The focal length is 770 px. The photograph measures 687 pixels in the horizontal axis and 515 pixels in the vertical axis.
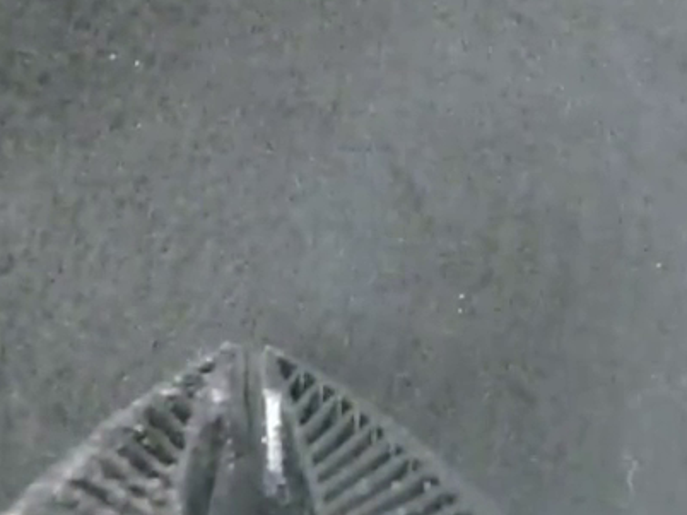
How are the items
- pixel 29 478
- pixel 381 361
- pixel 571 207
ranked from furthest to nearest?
pixel 571 207 > pixel 381 361 > pixel 29 478

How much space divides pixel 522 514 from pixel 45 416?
10.6 cm

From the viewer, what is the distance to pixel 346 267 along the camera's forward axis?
17.2 cm

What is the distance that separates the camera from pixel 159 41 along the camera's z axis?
16.6 centimetres

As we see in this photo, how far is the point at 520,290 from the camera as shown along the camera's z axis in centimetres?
18.9

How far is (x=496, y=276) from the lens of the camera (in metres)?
0.19

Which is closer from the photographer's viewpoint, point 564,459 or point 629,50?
point 564,459

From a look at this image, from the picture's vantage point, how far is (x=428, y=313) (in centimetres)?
17.8

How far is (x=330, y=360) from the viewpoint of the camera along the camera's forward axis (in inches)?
6.58

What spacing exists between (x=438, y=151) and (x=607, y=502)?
3.64 inches

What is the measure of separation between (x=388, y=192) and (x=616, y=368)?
73 millimetres

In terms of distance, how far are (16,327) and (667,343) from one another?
15.6cm

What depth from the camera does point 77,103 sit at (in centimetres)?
15.7

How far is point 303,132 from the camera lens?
0.572 feet

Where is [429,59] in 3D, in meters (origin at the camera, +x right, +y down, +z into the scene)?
(0.021, -0.048, 0.190)

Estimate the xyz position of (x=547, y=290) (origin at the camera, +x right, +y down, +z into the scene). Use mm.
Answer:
(50, 8, 192)

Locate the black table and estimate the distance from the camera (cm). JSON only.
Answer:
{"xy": [460, 74], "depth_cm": 19.3}
